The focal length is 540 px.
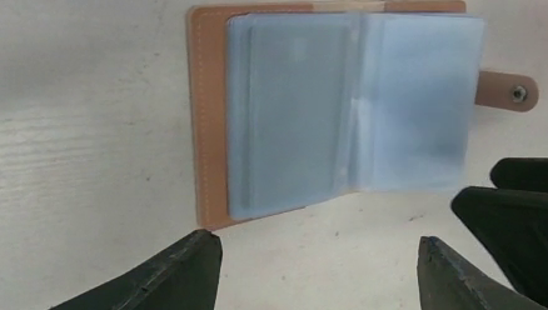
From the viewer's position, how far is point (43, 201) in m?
0.225

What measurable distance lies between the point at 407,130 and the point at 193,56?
125mm

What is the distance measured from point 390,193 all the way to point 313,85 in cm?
10.3

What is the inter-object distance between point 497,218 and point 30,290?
197mm

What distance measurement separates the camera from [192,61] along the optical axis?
234mm

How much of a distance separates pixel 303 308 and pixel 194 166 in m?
0.121

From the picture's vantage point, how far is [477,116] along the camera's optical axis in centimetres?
34.1

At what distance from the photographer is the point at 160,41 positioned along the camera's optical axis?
227 millimetres

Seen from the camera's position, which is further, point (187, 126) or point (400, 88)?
point (400, 88)

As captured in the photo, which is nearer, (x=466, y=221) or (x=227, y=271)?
(x=466, y=221)

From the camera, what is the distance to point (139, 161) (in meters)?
0.239

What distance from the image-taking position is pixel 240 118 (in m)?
0.244

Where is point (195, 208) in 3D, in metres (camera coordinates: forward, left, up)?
(0.261, 0.036, -0.025)

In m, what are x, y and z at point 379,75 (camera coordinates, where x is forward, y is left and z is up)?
(0.280, -0.055, 0.041)

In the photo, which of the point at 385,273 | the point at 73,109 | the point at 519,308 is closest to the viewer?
the point at 519,308

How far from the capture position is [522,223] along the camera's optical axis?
0.691 feet

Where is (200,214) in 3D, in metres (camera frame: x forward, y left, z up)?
(0.261, 0.034, -0.028)

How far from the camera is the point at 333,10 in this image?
10.22 inches

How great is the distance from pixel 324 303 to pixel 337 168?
93 mm

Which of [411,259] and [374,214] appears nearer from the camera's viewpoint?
[374,214]

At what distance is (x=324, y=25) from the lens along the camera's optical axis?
0.251 metres

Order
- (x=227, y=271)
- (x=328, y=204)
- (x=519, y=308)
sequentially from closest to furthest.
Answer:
(x=519, y=308), (x=227, y=271), (x=328, y=204)

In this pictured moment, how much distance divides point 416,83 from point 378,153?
0.043 metres
